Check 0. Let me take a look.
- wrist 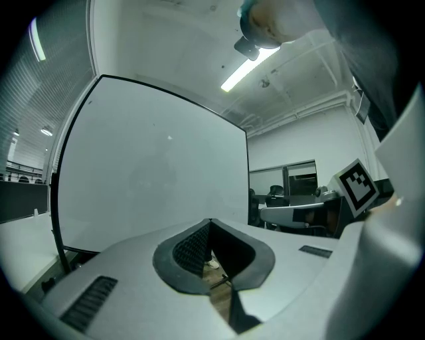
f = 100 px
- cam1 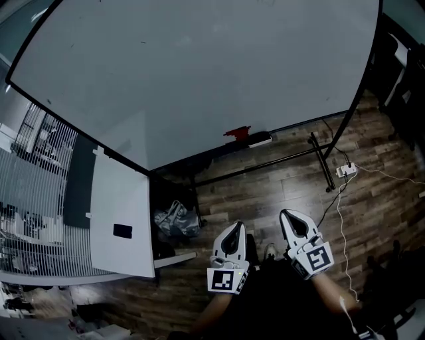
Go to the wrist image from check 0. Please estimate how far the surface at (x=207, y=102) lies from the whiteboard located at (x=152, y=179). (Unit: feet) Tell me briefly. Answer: About 7.8 feet.
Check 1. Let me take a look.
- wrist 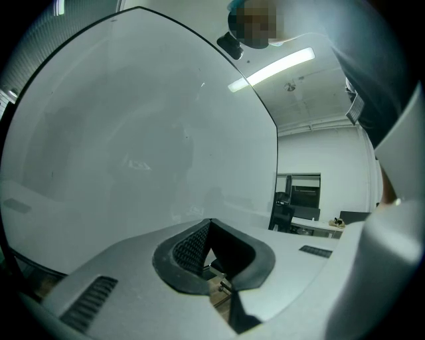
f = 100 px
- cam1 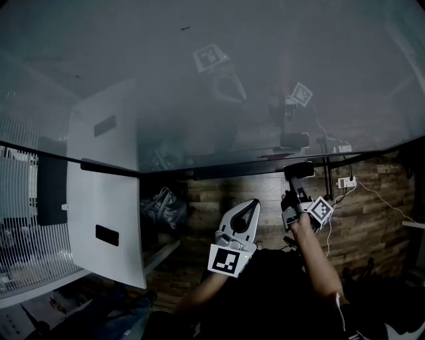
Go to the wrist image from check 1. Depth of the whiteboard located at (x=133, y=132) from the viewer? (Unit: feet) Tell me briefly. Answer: About 0.5 feet.
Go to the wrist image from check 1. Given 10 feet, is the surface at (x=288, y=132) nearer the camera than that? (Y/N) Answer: Y
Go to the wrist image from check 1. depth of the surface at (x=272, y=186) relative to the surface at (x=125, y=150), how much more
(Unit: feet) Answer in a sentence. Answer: It's 1.3 feet farther away.
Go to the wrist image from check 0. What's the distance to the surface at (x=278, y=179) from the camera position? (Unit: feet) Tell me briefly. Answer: About 7.4 feet.
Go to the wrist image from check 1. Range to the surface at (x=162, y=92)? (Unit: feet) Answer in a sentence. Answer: I'd say 0.6 feet.
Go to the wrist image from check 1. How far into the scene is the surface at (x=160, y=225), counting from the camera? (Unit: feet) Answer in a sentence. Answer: Its depth is about 0.6 feet.
